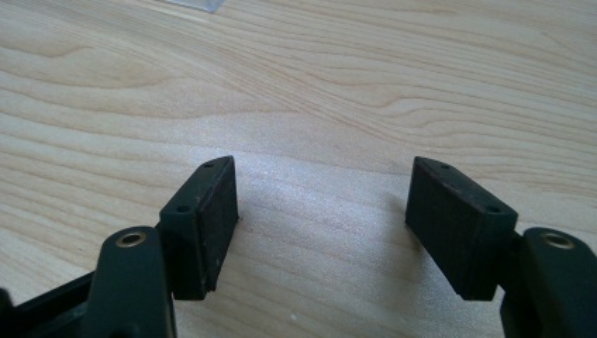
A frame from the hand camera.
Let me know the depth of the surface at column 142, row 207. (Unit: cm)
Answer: 11.0
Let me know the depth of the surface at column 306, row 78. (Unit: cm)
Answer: 14.2
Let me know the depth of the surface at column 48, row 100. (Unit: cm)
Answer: 13.3
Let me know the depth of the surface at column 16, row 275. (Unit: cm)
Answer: 9.8
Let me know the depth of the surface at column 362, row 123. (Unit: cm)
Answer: 13.0
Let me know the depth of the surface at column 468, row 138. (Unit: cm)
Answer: 12.8
